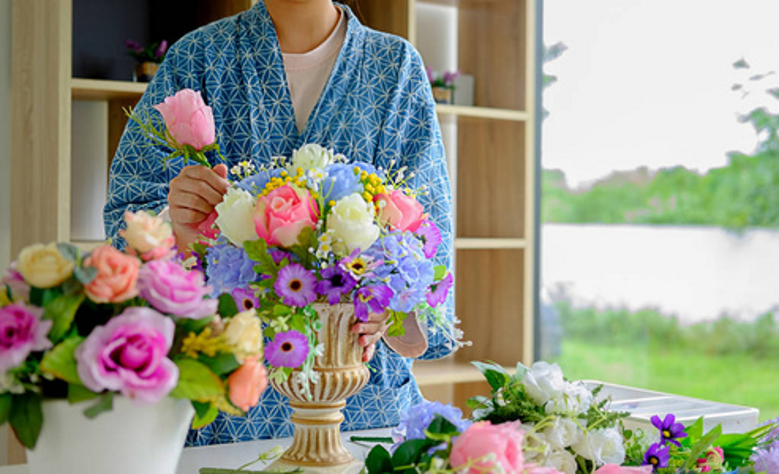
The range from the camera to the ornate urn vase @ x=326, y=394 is six feet.
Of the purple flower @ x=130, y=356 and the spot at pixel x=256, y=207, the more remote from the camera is the spot at pixel x=256, y=207.
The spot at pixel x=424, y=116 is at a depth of seven feet.
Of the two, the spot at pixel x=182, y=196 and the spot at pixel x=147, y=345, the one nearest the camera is the spot at pixel x=147, y=345.
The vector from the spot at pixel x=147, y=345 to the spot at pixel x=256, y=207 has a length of one foot.
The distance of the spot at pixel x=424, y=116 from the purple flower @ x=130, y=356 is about three feet.
